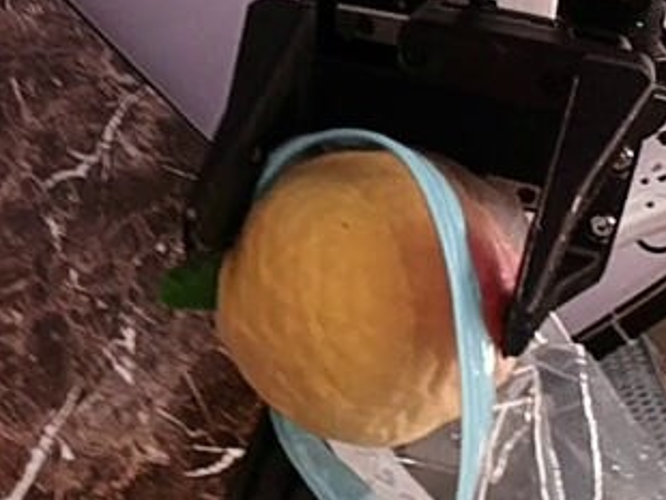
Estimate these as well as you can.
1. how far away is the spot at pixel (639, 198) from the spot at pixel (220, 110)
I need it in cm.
42.6 cm
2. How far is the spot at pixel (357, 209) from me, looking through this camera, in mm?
157 mm
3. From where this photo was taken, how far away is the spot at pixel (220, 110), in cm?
73.8 cm
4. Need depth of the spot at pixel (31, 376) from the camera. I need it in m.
0.404 m
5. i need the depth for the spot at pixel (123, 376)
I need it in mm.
457 mm
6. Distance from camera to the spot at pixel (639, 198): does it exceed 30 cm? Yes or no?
Yes
